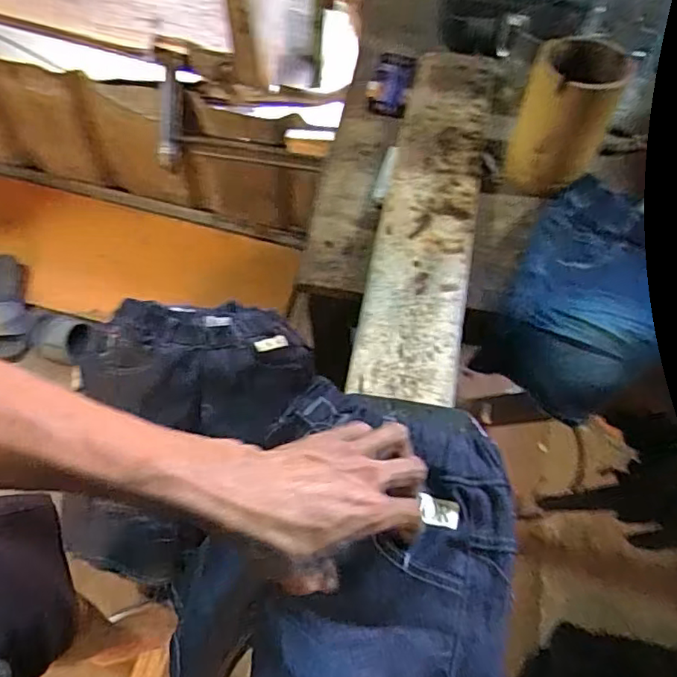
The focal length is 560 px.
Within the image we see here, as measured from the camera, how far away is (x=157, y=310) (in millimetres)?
1044

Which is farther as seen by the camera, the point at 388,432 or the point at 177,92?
the point at 177,92

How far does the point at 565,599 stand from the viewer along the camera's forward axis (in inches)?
50.57

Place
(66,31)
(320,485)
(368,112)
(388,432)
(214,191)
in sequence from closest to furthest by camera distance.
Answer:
1. (320,485)
2. (388,432)
3. (368,112)
4. (66,31)
5. (214,191)

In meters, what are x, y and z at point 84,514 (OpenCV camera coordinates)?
(-0.456, 0.315, 1.008)

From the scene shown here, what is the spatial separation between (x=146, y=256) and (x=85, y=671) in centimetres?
104.9

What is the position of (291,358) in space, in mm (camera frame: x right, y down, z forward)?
(-85, 36, 1026)

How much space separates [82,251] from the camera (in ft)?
5.37

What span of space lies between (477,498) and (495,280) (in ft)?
0.78

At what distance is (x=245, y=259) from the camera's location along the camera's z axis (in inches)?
64.51

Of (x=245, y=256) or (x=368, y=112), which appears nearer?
(x=368, y=112)

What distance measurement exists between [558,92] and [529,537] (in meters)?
1.09

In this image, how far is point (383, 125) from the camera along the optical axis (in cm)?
71.1

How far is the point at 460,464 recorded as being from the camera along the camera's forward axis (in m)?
0.46

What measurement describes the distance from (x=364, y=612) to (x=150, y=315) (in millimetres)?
761

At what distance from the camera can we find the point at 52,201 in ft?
5.69

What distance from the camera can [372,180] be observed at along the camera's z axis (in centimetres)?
66.7

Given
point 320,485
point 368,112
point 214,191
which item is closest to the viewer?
point 320,485

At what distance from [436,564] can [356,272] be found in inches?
11.95

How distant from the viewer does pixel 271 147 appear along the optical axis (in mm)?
1397

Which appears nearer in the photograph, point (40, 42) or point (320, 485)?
point (320, 485)

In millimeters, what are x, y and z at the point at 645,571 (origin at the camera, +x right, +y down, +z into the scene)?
(711, 540, 1302)

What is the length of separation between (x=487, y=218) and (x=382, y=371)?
259 mm
